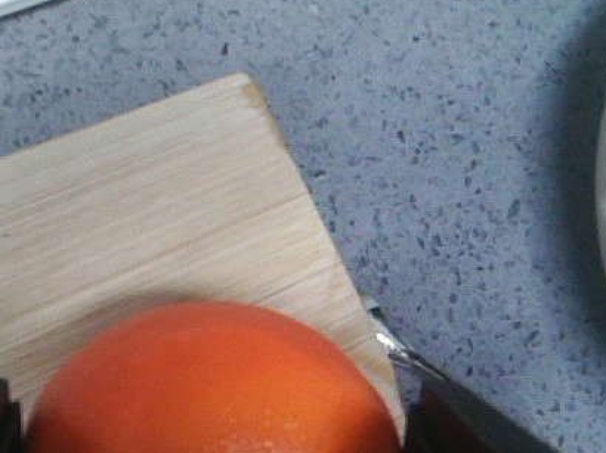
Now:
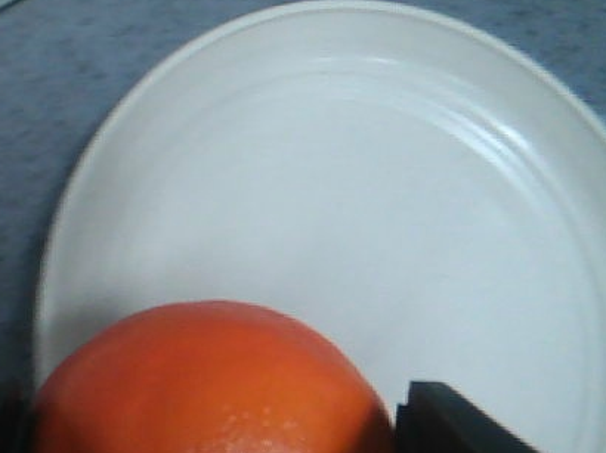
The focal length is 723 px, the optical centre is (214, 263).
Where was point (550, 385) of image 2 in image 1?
out of view
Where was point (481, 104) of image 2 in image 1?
out of view
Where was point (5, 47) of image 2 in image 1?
out of view
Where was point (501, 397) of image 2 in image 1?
out of view
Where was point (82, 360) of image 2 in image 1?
on the gripper
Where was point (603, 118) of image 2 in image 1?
out of view
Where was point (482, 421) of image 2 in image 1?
on the gripper
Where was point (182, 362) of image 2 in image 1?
moved
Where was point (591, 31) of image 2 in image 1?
out of view
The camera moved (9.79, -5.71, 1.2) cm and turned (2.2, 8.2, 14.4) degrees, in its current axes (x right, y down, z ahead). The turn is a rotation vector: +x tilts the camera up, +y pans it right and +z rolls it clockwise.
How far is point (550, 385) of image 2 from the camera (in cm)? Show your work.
Same point in image 1: out of view, so can't triangulate
Estimated depth ≈ 23.7 cm
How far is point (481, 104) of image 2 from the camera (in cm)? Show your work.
Same point in image 1: out of view, so can't triangulate
Estimated depth ≈ 24.9 cm
